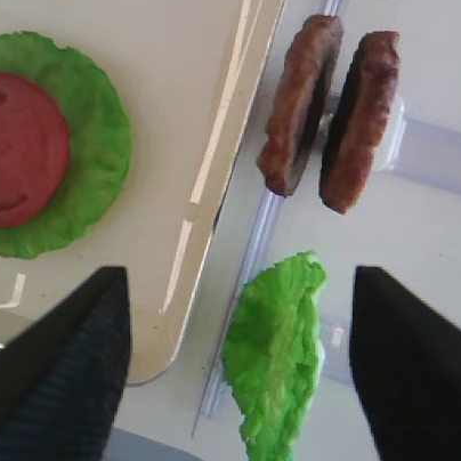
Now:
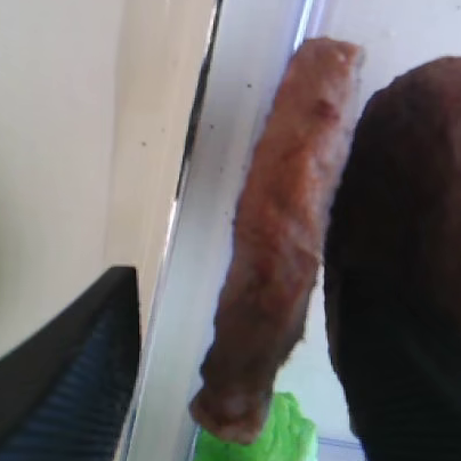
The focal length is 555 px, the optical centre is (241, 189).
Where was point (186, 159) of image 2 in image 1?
[251, 111]
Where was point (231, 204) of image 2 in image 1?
hidden
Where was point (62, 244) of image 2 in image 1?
[174, 157]
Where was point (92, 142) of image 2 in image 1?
[202, 97]
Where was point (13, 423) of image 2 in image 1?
on the gripper
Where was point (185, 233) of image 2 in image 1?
[245, 157]
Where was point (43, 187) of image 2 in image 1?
[171, 121]
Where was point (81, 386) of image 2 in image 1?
on the gripper
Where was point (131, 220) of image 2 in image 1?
[216, 146]
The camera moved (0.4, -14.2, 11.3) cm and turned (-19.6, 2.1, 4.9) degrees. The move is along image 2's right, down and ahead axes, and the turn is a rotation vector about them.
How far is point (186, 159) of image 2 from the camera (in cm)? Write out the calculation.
Match in image 1: (251, 111)
Lens distortion: small
Without the rotation = (251, 111) rotated by (19.6, -2.1, -4.9) degrees = (214, -101)
Disparity in y = -101 - 159 = -260 px
Pixels from centre = -101 - 189 = -290 px
Depth = (focal length * move down - pixels from centre * move ahead) / disparity = (555 * (-14.2) - (-290) * 11.3) / (-260) = (-7881 - (-3277)) / (-260) = -4604 / (-260) = 17.7 cm
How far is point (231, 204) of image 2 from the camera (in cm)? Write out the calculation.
Match in image 1: hidden, so can't triangulate
Depth ≈ 18.6 cm
